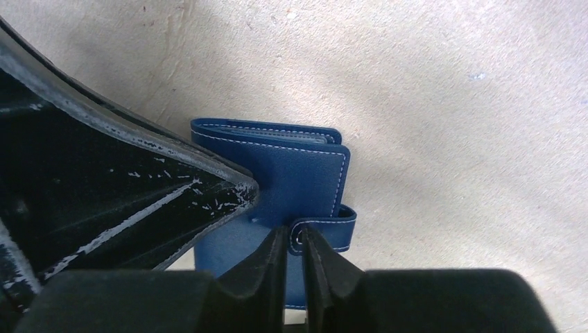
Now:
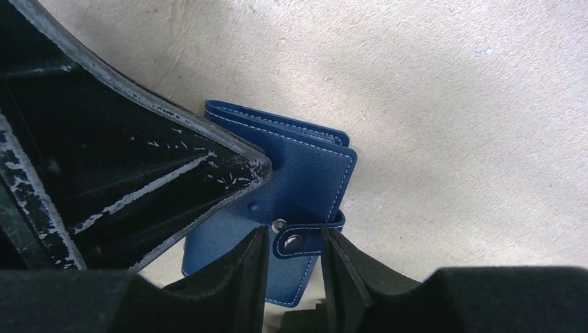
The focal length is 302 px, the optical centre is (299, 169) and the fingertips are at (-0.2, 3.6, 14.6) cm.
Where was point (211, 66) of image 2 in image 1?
[206, 80]
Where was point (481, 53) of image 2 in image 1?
[474, 77]
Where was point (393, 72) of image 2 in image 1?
[388, 93]
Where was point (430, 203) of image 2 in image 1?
[421, 221]
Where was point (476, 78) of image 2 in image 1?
[468, 101]
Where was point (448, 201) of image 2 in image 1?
[439, 220]
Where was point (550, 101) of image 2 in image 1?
[539, 126]
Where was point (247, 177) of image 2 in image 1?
[234, 202]
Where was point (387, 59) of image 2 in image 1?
[383, 79]
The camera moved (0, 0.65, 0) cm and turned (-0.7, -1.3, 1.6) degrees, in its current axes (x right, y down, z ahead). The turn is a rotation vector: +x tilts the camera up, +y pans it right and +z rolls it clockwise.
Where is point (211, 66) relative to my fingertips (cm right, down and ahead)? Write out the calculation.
Match in image 1: (206, 80)
Lens distortion: small
With the camera's turn undone = (206, 80) rotated by (0.7, 1.3, -1.6) degrees = (211, 79)
Disparity in y = 79 - 66 = 13 px
Pixels from centre = 79 - 169 = -90 px
Depth = (focal length * move down - pixels from centre * move ahead) / disparity = (302 * 0.65 - (-90) * 0) / 13 = (196.3 - 0) / 13 = 196.3 / 13 = 15.1 cm
Right of the camera = (x - centre x) * depth / focal length = (211 - 299) * 15.1 / 302 = -4.4 cm
Down from the camera = (y - centre y) * depth / focal length = (66 - 169) * 15.1 / 302 = -5.1 cm
Offset = (right, down, depth) - fingertips = (-4.4, -5.1, 15.1) - (-0.2, 3.6, 14.6) = (-4.2, -8.7, 0.5) cm
Would closing now pinch that exact spot? no
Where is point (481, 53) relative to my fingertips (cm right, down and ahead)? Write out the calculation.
Match in image 1: (474, 77)
Lens distortion: small
With the camera's turn undone = (474, 77) rotated by (0.7, 1.3, -1.6) degrees = (481, 67)
Disparity in y = 67 - 53 = 14 px
Pixels from centre = 67 - 169 = -102 px
Depth = (focal length * move down - pixels from centre * move ahead) / disparity = (302 * 0.65 - (-102) * 0) / 14 = (196.3 - 0) / 14 = 196.3 / 14 = 14.0 cm
Right of the camera: about 8.6 cm
Down from the camera: about -5.5 cm
Offset = (right, down, depth) - fingertips = (8.6, -5.5, 14.0) - (-0.2, 3.6, 14.6) = (8.8, -9.1, -0.6) cm
Would closing now pinch that exact spot? no
